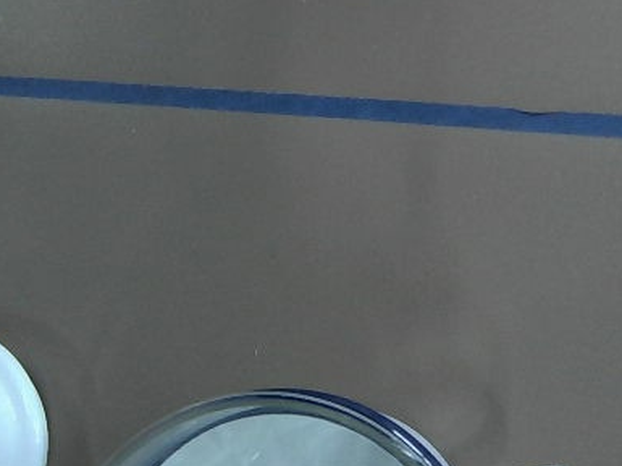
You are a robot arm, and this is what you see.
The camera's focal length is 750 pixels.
pixel (588, 33) z distance from camera - 35.6cm.
measured depth of pixel (490, 91) - 35.9cm.
pixel (46, 306) depth from viewpoint - 37.9cm.
pixel (5, 314)–pixel (542, 204) distance - 26.6cm.
pixel (542, 204) range from camera - 34.6cm.
pixel (5, 314) distance from viewpoint - 38.0cm.
pixel (354, 232) distance from lens - 36.0cm.
estimated depth of pixel (291, 16) - 38.4cm.
